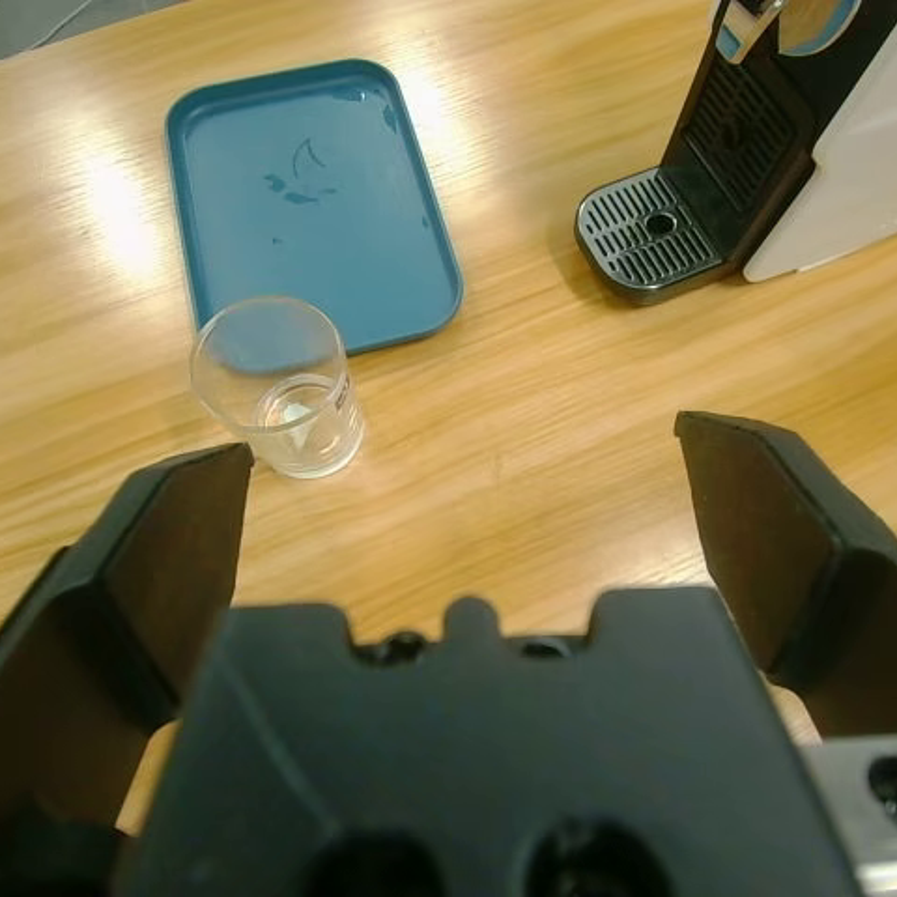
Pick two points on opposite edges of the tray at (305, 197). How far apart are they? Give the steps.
True size: about 17.2 cm
Opposite edges: (181, 238), (433, 190)
Size in the image = sqrt((433 - 181)^2 + (238 - 190)^2) = 257 px
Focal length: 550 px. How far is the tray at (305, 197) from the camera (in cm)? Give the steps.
Depth = focal length * true size / size in the image = 550 * 17.2 / 257 = 36.8 cm
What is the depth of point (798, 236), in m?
0.331
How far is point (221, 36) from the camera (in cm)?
43.2
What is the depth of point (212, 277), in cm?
36.7
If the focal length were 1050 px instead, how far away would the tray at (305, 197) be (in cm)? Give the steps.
Depth = focal length * true size / size in the image = 1050 * 17.2 / 257 = 70.3 cm
